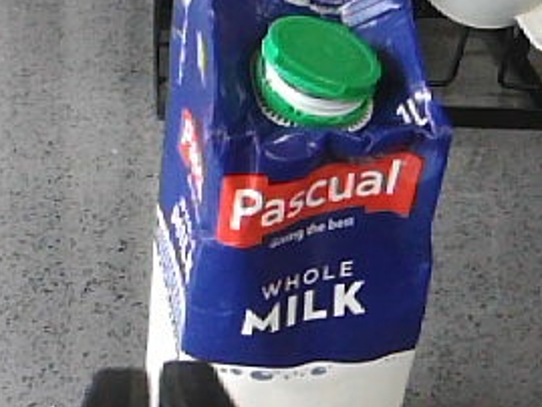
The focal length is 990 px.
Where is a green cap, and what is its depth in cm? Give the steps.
Position in the image: (317, 71)
Opposite edges: (261, 59), (374, 87)
Size in pixels = sqrt((374 - 261)^2 + (87 - 59)^2) = 116 px
Real size: about 2.8 cm
Depth = focal length * real size / size in pixels = 990 * 2.8 / 116 = 23.9 cm
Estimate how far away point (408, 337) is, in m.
0.279
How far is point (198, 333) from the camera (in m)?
0.268
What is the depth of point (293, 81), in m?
0.234
